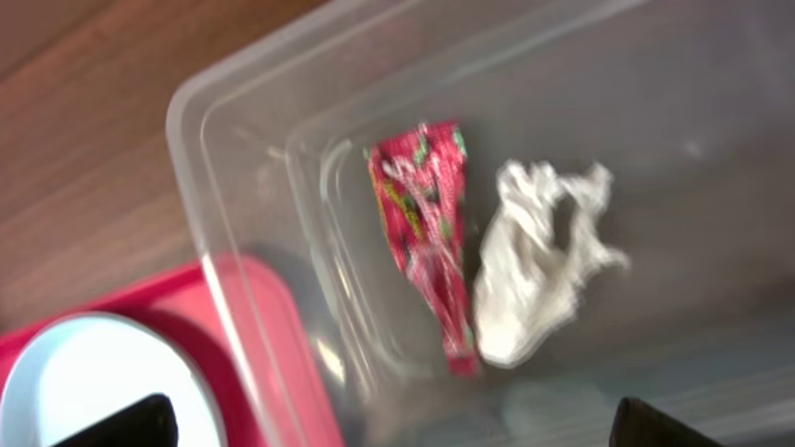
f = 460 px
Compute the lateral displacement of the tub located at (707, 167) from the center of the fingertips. 6.2in to the right.
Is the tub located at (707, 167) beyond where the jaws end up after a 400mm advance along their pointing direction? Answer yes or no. No.
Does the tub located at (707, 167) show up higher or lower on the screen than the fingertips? Higher.
